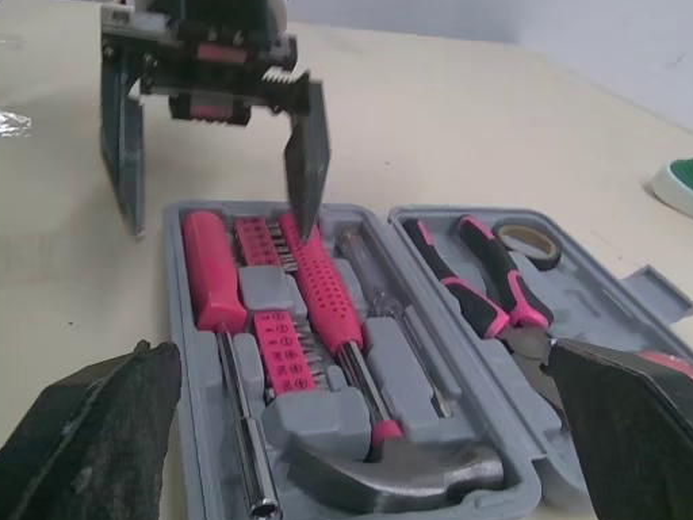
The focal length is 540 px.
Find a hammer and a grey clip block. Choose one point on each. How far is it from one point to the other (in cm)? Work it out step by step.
Hammer: pixel (404, 477), depth ~ 18.1 cm
Grey clip block: pixel (332, 421), depth ~ 19.6 cm
Offset across the image ~ 2.9 cm
Depth offset = 19.6 - 18.1 = 1.5 cm
Distance = sqrt(offset across the image**2 + depth offset**2) = sqrt(2.9**2 + 1.5**2) = 3.3 cm
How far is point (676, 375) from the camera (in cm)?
7.2
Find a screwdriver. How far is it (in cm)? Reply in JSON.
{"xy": [219, 313], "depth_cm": 22.7}
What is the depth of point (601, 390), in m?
0.082
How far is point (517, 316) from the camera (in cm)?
26.2
